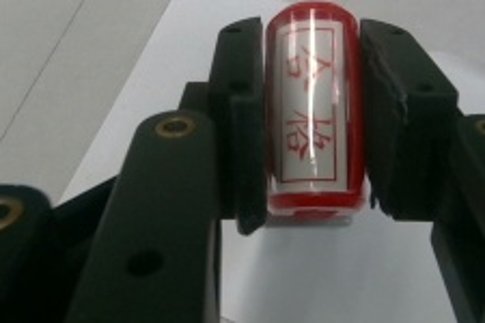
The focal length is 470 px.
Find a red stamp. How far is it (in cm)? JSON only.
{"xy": [313, 108], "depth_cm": 10.1}
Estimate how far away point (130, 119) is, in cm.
15.8
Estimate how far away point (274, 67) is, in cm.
10.7
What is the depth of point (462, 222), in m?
0.08
